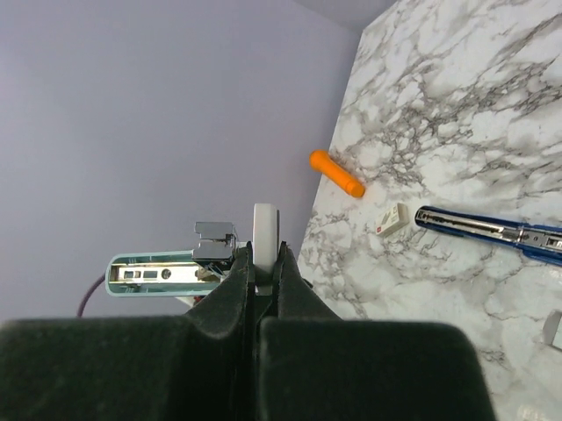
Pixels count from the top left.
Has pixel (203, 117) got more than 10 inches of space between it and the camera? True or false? True
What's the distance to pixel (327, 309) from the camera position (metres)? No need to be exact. ~0.09 metres
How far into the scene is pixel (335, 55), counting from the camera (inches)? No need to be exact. ~34 inches
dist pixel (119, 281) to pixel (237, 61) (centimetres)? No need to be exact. ~69 centimetres
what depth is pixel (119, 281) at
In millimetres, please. ~227 millimetres
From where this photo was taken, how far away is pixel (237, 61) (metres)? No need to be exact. ~0.79 metres
